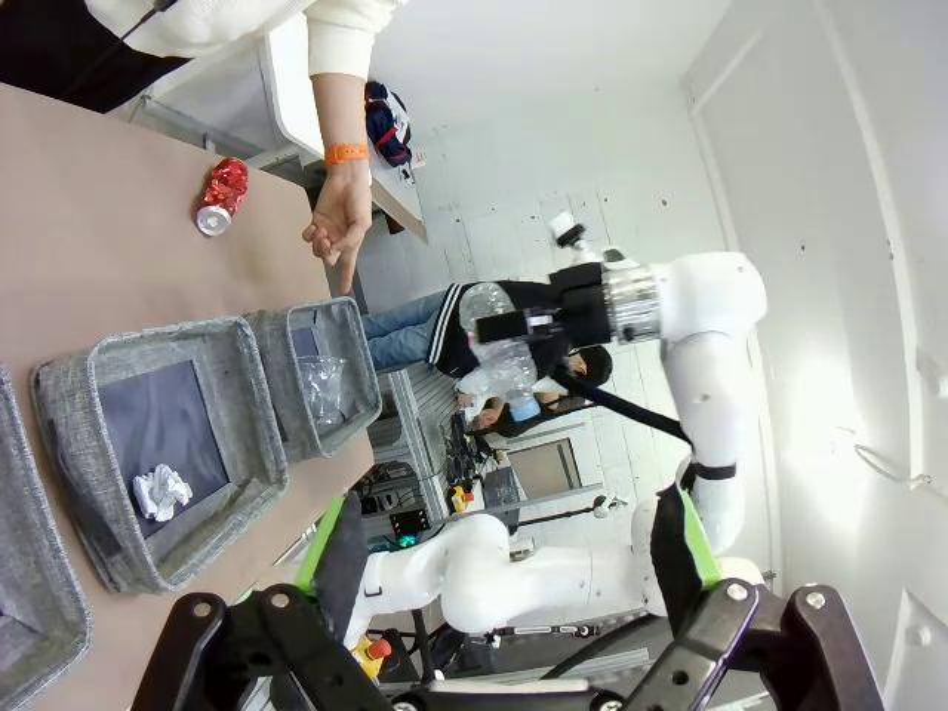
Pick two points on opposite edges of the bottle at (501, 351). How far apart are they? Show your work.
Real span ≈ 5.2 cm
Edge pixels: (479, 361), (523, 342)
Span in pixels = √((523 - 479)² + (361 - 342)²) = 48 px
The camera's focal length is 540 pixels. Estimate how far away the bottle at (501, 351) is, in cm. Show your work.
Depth = focal length · real span / span in pixels = 540 · 5.2 / 48 = 58.5 cm
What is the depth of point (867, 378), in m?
2.039
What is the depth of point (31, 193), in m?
0.364
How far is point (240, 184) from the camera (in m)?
0.705
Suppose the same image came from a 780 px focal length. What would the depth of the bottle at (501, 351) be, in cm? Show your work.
Depth = focal length · real span / span in pixels = 780 · 5.2 / 48 = 84.5 cm
